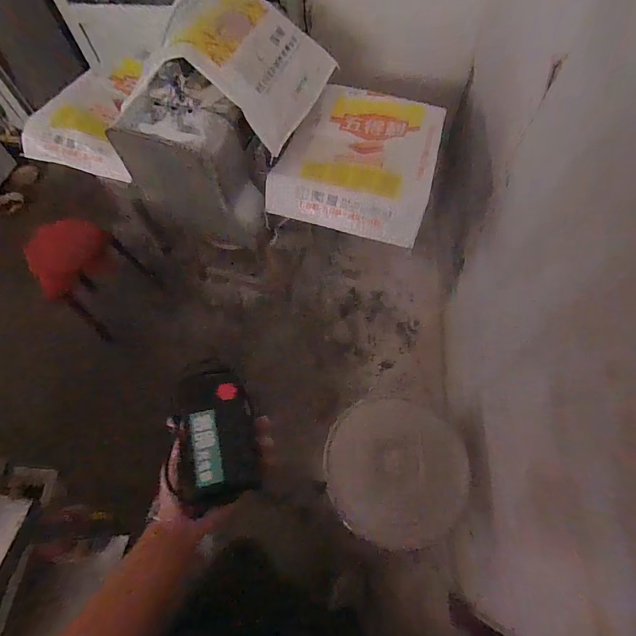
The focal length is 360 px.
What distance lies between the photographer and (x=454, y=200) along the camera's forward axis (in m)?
1.53

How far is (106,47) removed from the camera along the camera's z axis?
1512mm

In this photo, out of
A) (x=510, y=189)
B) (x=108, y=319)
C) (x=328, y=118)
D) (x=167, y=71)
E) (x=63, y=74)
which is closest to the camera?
(x=167, y=71)

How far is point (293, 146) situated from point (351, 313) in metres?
0.73

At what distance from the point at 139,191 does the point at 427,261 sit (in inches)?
49.01

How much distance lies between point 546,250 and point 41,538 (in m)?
1.60

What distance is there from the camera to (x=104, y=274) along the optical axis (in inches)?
58.18

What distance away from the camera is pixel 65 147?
3.813 feet

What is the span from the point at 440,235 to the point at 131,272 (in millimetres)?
1372

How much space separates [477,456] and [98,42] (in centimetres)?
212.7

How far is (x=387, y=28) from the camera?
147.3 cm

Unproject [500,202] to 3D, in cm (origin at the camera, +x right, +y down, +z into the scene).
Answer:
(54.6, -34.4, 106.7)

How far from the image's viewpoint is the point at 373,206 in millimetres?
1069

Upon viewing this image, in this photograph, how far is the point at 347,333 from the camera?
1583 millimetres

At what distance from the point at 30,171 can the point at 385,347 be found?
6.348 ft

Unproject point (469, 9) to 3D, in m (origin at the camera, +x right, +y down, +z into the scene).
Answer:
(0.557, -1.133, 1.315)

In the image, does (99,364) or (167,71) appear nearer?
(167,71)

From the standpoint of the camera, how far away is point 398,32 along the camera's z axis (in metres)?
1.47

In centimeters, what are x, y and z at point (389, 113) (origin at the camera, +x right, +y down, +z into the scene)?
(24.9, -71.1, 124.5)

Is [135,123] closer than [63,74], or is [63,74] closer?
[135,123]

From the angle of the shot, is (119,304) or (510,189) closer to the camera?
(510,189)

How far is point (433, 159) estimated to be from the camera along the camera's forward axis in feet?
3.67

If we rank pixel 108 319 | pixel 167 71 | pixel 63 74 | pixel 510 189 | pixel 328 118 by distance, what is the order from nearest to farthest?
pixel 167 71 → pixel 510 189 → pixel 328 118 → pixel 108 319 → pixel 63 74
